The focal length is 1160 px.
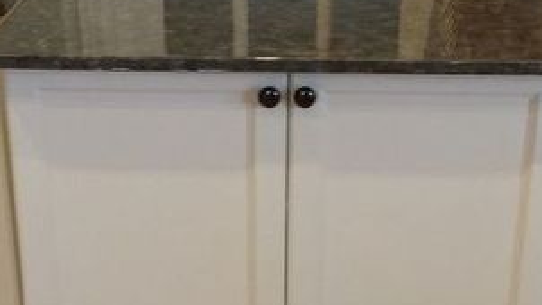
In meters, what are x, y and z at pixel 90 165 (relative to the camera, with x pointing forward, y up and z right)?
(1.62, -0.02, -0.25)

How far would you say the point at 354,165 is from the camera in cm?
162

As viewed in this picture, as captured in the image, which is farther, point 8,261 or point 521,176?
point 8,261

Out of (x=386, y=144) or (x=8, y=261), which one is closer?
(x=386, y=144)

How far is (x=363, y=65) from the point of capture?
5.00ft

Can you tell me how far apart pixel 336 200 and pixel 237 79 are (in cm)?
23

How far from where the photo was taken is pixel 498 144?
1607mm

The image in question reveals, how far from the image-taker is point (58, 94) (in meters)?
1.57

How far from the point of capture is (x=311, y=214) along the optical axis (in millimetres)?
1649

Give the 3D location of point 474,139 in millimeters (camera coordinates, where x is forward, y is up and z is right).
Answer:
(1604, 18, 281)

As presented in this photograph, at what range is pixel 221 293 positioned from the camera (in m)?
1.71

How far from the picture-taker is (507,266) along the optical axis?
5.54 feet

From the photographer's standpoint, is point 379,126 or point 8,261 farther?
point 8,261

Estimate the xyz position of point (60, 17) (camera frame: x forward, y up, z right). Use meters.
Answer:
(1.72, 0.20, -0.31)

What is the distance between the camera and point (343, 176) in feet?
5.35

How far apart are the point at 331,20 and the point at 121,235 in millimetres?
445

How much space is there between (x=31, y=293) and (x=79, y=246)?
0.11m

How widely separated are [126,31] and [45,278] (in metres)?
0.38

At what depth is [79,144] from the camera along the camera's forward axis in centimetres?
161

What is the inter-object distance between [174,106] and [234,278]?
0.28 m

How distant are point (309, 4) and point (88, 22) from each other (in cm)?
36
